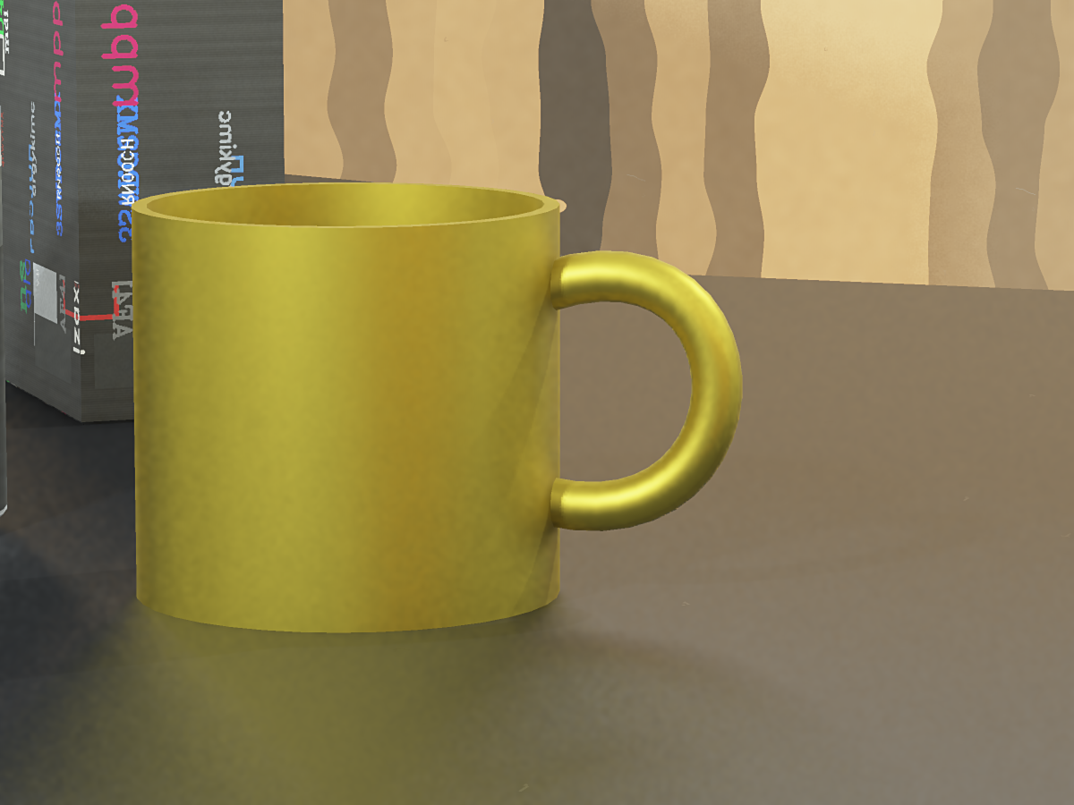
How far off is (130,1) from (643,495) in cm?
27.5

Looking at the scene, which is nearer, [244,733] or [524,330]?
[244,733]

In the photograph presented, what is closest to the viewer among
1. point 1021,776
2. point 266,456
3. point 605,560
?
point 1021,776

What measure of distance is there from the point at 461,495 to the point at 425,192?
88 millimetres

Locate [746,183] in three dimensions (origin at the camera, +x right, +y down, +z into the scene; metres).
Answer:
(0.081, -0.084, 1.765)

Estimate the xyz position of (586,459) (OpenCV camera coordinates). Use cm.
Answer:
(1.2, 1.3, 107.2)

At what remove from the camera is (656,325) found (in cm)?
130.7

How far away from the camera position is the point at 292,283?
861 millimetres

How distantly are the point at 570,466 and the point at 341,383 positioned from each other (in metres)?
0.20

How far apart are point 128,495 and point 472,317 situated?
0.580ft

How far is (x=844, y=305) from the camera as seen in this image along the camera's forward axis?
1350 mm

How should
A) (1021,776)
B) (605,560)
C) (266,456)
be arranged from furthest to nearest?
(605,560)
(266,456)
(1021,776)

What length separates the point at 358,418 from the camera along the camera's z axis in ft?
2.84

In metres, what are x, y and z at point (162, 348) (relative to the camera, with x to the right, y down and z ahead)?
(-0.072, -0.010, 0.880)

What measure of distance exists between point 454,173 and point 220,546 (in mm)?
938

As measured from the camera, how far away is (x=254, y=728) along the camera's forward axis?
78.9 cm

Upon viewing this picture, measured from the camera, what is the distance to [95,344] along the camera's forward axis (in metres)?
1.12

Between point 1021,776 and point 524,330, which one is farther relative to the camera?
point 524,330

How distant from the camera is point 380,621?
87.1 cm

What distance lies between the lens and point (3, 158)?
1.19 metres

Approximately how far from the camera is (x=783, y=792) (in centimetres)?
74.1

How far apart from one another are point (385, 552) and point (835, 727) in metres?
0.12

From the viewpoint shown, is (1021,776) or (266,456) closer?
(1021,776)
